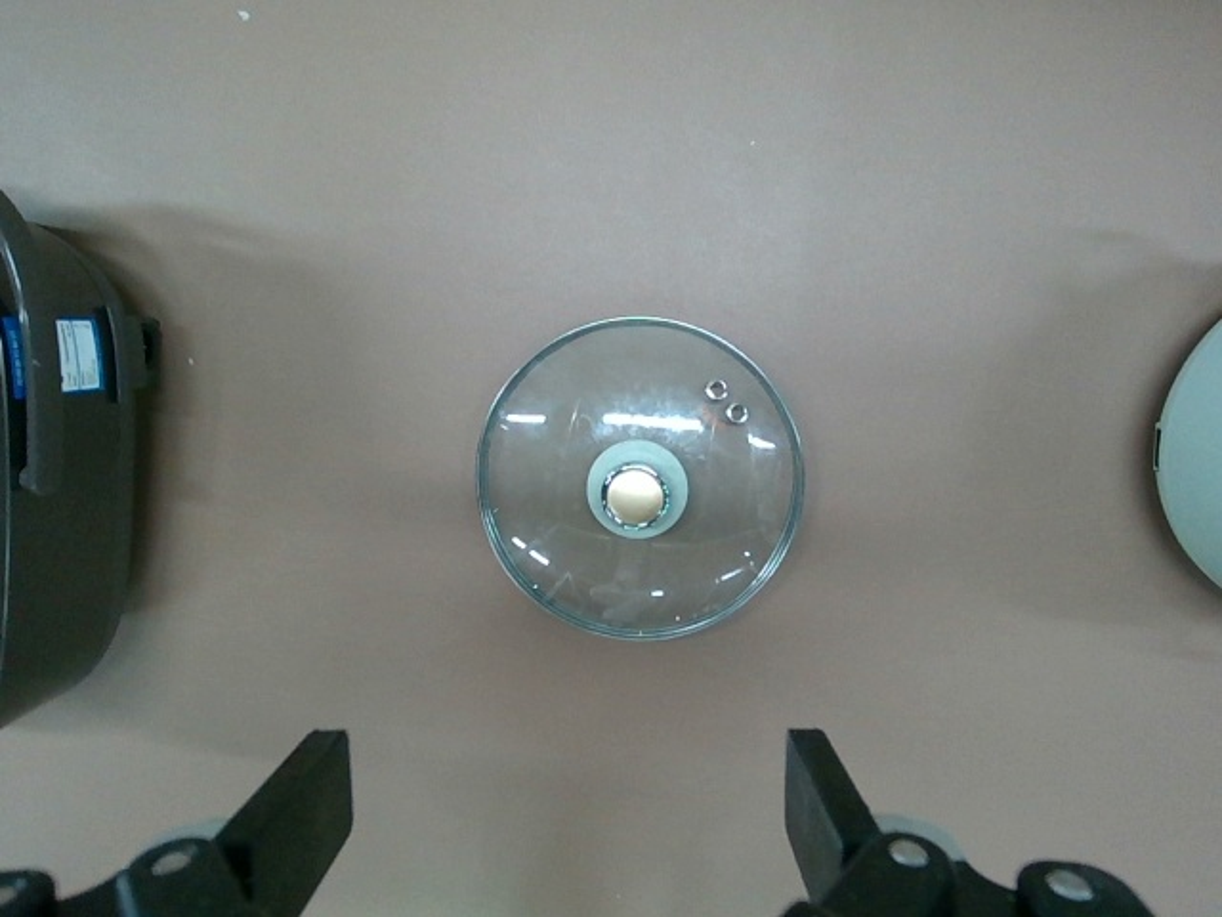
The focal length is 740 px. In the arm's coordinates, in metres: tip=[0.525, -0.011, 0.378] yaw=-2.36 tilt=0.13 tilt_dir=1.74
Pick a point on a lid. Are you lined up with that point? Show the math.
Lid: at (642, 478)
Going straight down, the gripper lands at: (641, 450)
Gap right in the image ≈ 0.001 m
Gap up in the image ≈ -0.019 m
Image right, in the arm's axes = (cos(yaw), sin(yaw)) = (cos(-2.36), sin(-2.36)) = (-0.710, -0.704)
Image up, in the arm's axes = (-sin(yaw), cos(yaw)) = (0.704, -0.710)
Move = gap right × image right + gap up × image up = 0.001 × (-0.710, -0.704) + (-0.019) × (0.704, -0.710) = (-0.014, 0.013) m
New position = tip + move = (0.525, -0.011) + (-0.014, 0.013) = (0.511, 0.002) m
Distance to move = √((-0.014)² + 0.013²) = 0.019 m
Lined up (within 0.02 m)? 0.019 < 0.02, so yes
